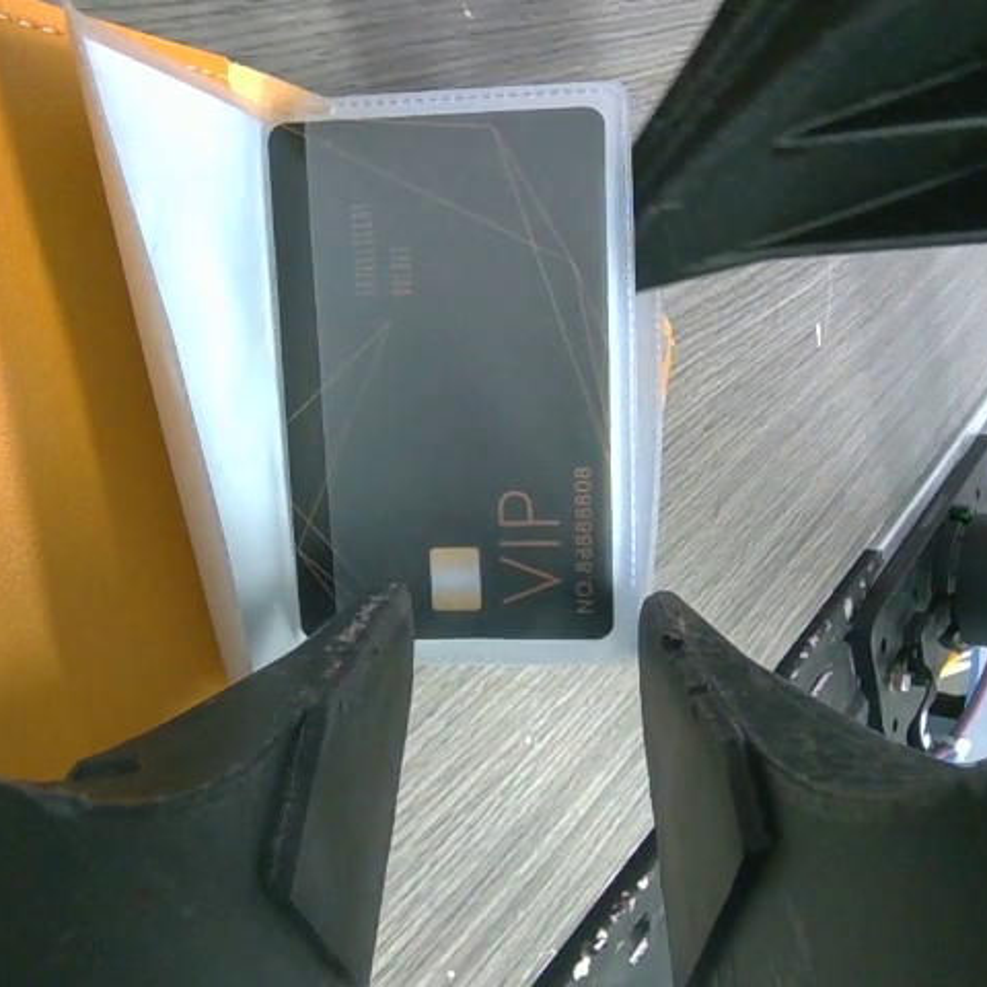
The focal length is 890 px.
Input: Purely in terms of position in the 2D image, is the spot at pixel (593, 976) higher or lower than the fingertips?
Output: lower
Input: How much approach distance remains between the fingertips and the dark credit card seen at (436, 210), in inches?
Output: 1.7
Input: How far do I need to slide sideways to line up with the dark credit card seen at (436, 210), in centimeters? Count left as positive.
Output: 1.3
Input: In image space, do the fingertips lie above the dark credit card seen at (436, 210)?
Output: no
